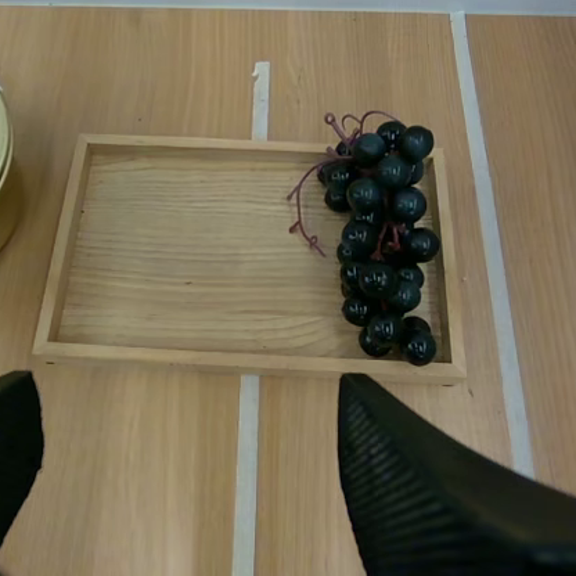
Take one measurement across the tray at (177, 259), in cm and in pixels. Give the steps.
Actual span: about 15.9 cm
Opposite edges: (249, 373), (259, 143)
Span in the image = sqrt((259 - 249)^2 + (373 - 143)^2) = 230 px
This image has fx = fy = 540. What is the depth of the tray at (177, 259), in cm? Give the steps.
Depth = focal length * actual span / span in the image = 540 * 15.9 / 230 = 37.3 cm
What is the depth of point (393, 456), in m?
0.08
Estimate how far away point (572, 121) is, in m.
0.41
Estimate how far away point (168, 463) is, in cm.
32.2
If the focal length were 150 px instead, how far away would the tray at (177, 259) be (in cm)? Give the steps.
Depth = focal length * actual span / span in the image = 150 * 15.9 / 230 = 10.4 cm
